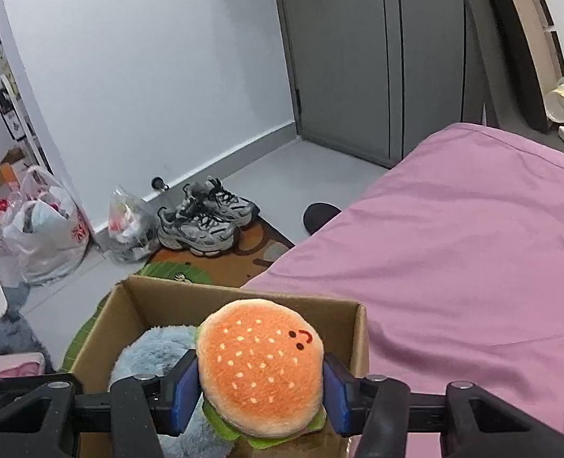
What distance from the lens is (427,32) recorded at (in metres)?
1.017

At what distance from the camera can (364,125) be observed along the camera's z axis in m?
1.405

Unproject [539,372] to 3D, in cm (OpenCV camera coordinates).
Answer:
(19.6, 10.2, 23.7)

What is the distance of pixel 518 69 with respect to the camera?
1.940 ft

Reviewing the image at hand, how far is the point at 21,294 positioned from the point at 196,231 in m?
0.641

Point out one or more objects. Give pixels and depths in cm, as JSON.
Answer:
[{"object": "plush hamburger", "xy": [262, 374], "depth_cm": 11.4}]

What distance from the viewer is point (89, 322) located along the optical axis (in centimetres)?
97.4

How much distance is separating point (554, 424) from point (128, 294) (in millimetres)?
316

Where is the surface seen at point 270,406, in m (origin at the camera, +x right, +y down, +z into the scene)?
(-0.003, 0.052, 0.109)

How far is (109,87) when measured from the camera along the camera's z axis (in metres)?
1.052

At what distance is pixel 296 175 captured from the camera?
4.722 feet

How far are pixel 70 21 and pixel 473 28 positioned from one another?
991mm

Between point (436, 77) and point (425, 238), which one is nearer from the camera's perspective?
point (425, 238)

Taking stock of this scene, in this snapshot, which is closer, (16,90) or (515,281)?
(515,281)

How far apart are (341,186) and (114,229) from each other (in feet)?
2.470

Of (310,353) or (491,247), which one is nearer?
(310,353)

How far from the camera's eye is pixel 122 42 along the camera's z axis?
1023 millimetres

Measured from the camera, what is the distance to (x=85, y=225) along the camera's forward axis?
1.175 meters
